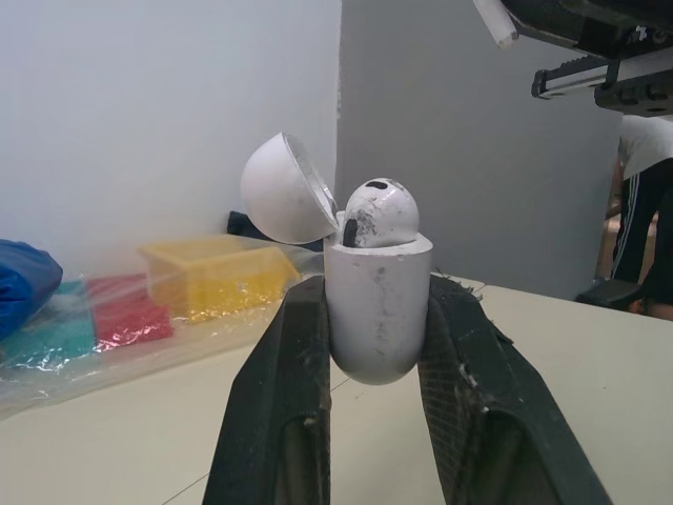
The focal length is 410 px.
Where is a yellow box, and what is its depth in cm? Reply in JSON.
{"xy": [206, 278], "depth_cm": 49.7}
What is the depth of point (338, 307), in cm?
7.9
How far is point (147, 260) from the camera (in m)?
0.572
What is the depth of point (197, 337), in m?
0.426
